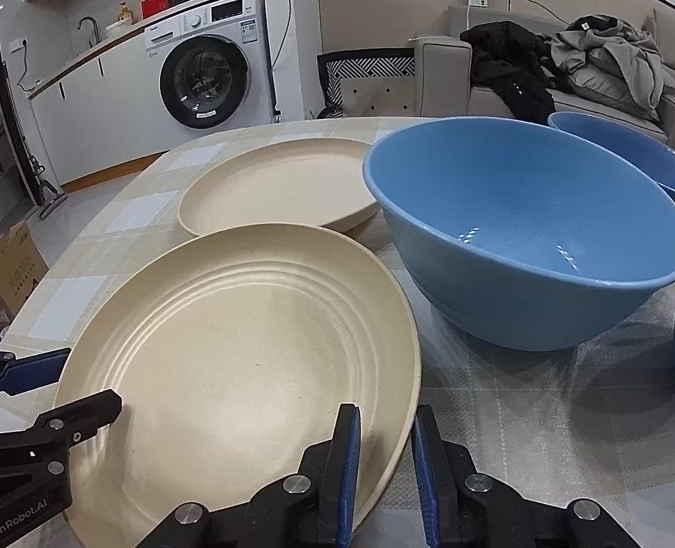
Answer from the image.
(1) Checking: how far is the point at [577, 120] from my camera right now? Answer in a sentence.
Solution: The picture puts the point at [577, 120] at a depth of 276 mm.
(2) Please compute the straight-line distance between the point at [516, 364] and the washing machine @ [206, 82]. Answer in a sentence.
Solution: distance from the point at [516, 364] to the washing machine @ [206, 82] is roughly 2006 mm
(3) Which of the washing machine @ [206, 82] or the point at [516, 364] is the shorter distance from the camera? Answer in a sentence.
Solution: Depth-wise, of the washing machine @ [206, 82] and the point at [516, 364], the nearer is the point at [516, 364].
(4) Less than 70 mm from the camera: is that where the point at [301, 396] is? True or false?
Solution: false
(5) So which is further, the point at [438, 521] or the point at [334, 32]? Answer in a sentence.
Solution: Seen from the camera, of the point at [438, 521] and the point at [334, 32] the further one is the point at [334, 32].
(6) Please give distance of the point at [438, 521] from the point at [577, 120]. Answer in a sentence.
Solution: Taking depth into account, the point at [438, 521] and the point at [577, 120] are 376 mm apart.
